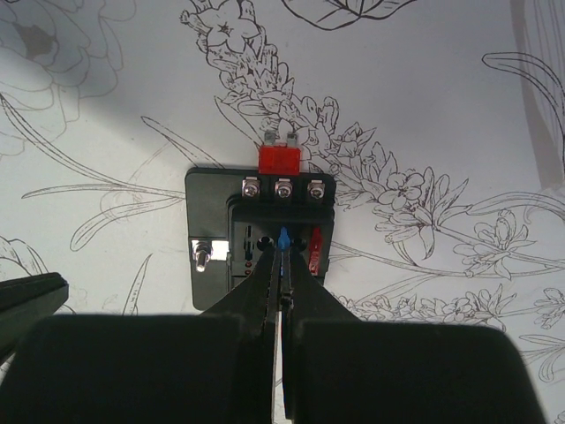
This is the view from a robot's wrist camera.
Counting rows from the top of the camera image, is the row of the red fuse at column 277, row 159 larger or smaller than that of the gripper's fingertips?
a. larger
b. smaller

b.

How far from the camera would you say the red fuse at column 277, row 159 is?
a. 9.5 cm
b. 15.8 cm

b.

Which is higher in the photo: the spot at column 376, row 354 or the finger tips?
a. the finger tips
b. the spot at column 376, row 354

a.

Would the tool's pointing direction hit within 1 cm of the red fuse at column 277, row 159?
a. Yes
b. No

b.

